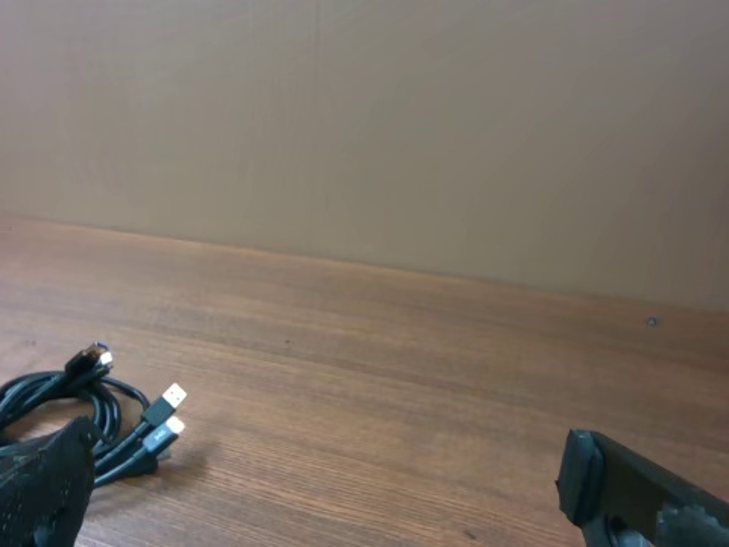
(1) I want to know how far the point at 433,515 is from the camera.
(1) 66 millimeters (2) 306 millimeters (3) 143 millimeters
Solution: (2) 306 millimeters
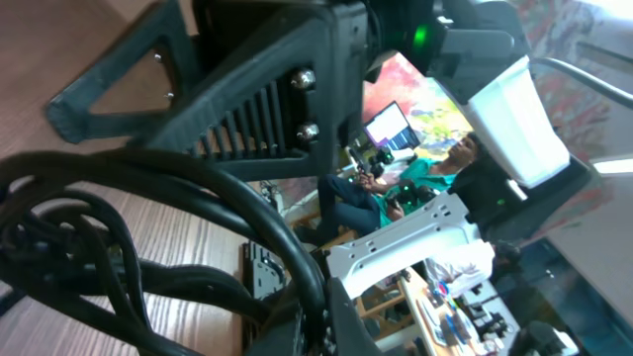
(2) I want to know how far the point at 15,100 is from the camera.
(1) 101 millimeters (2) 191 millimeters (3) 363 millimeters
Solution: (3) 363 millimeters
